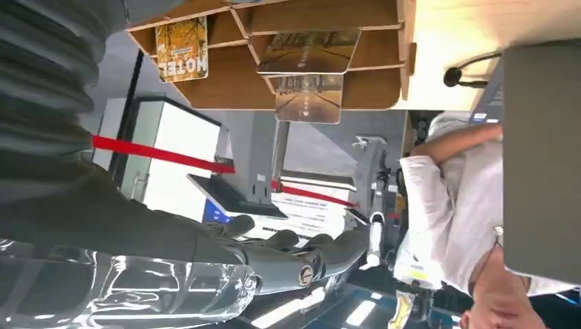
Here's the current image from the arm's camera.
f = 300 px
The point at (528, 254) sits 22.6 centimetres from the camera.
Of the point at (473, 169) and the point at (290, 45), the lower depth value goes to the point at (290, 45).
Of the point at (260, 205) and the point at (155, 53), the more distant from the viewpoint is the point at (260, 205).
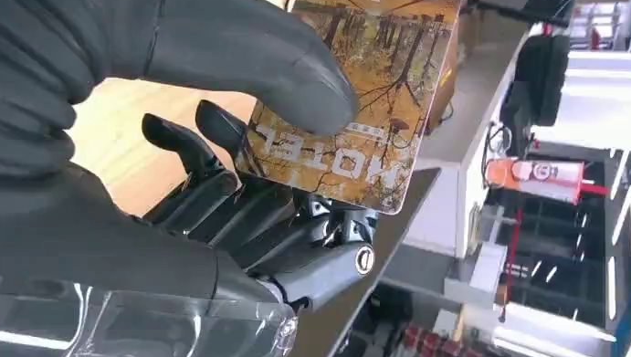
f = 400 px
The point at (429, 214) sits 69.9 centimetres from the camera.
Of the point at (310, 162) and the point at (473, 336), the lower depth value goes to the point at (310, 162).
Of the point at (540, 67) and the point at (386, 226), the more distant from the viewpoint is the point at (540, 67).
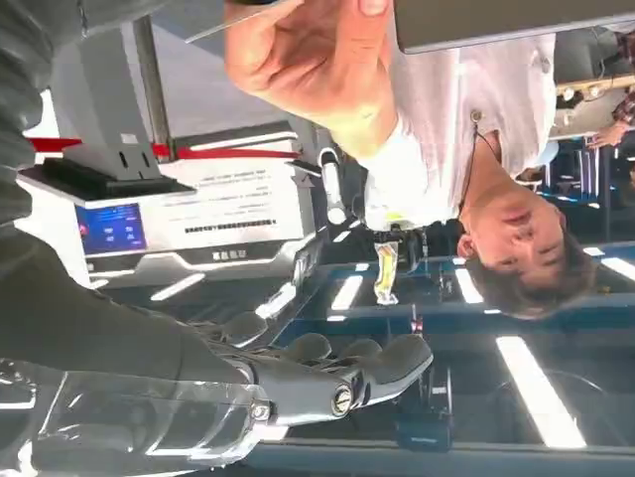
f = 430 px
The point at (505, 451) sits 216.1 centimetres from the camera.
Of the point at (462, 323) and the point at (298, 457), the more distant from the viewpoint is the point at (462, 323).
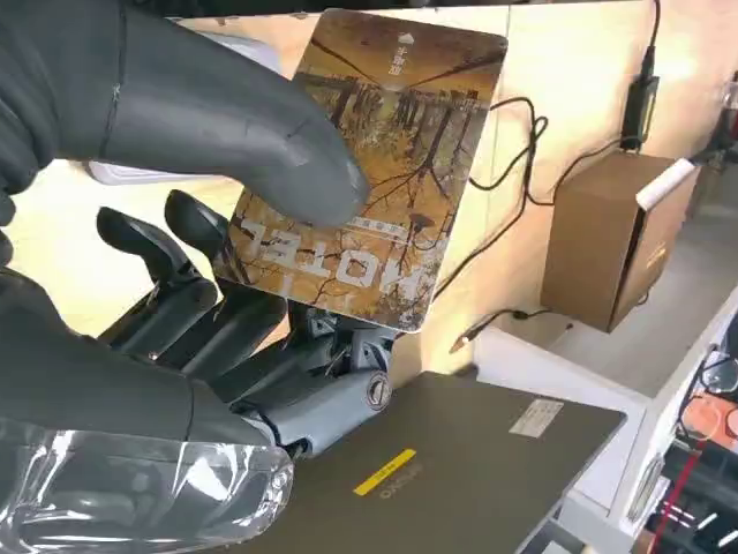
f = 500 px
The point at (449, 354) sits 68.9 centimetres from the camera.
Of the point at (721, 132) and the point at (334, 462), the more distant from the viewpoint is the point at (721, 132).
